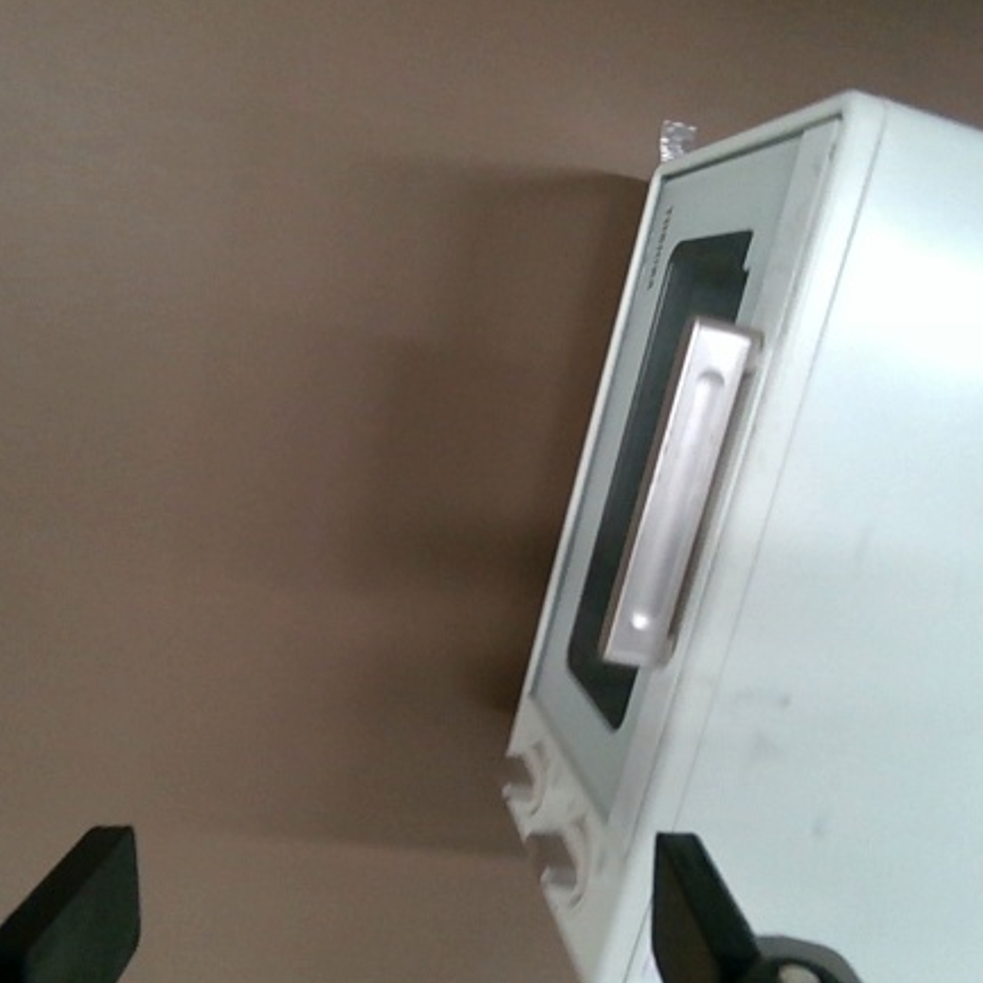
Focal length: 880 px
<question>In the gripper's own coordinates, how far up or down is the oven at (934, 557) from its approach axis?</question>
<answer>up: 2.1cm</answer>
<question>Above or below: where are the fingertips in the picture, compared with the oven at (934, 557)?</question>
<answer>below</answer>
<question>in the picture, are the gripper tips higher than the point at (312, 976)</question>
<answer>yes</answer>
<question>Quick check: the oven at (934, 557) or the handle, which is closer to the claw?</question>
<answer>the handle</answer>
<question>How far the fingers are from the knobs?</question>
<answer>27.6cm</answer>
